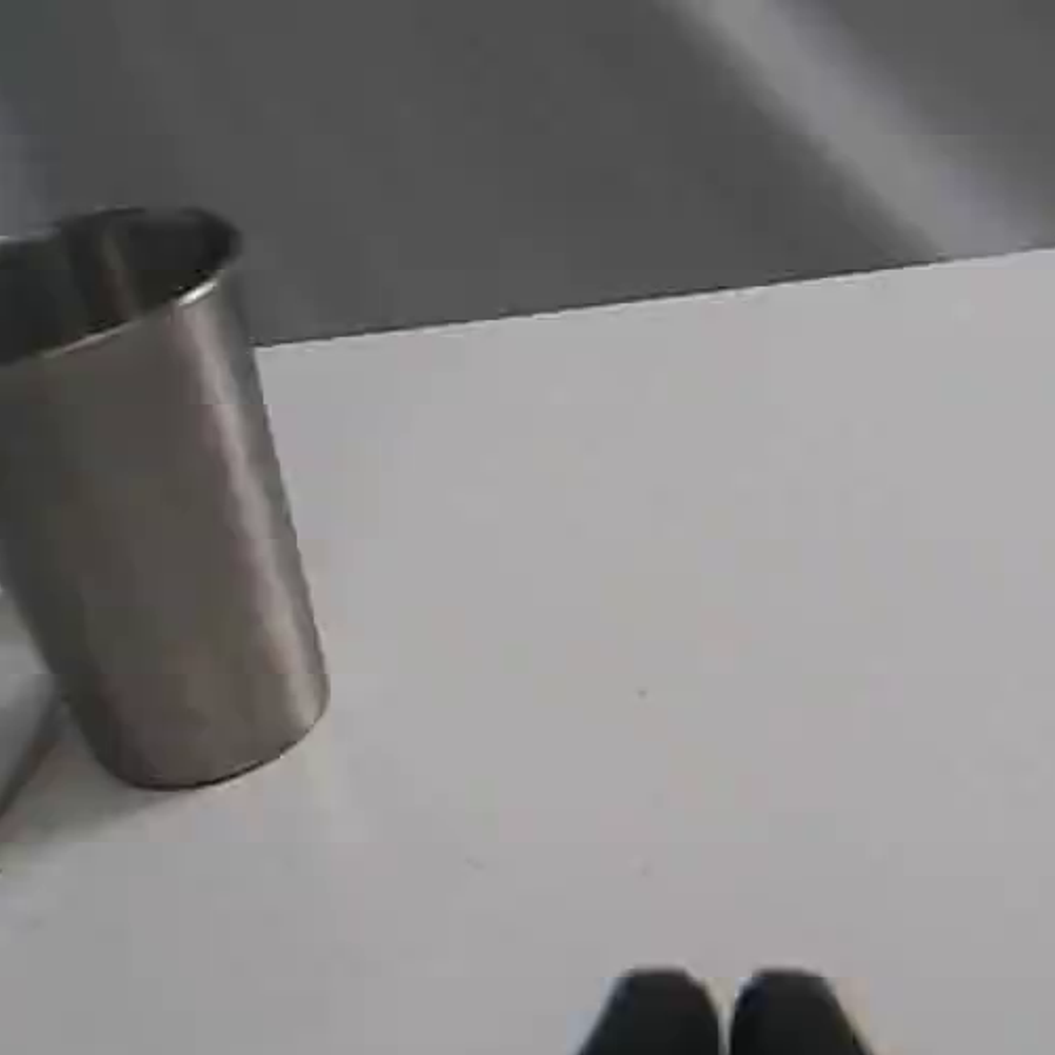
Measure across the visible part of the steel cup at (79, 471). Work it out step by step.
Actual size ≈ 13.7 cm
Edge pixels: (32, 236), (143, 785)
Apparent size = √((143 - 32)² + (785 - 236)²) = 560 px
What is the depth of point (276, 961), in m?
0.405
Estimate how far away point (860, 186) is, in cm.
119.1
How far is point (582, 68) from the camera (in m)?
1.156
